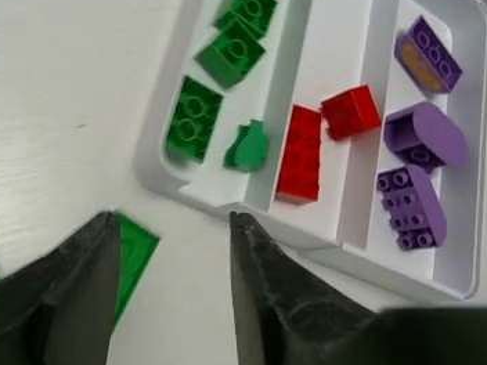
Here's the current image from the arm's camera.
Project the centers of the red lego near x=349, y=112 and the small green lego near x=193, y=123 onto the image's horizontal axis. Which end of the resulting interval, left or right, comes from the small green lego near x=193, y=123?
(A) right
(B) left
B
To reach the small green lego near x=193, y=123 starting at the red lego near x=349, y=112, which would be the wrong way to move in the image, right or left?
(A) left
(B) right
B
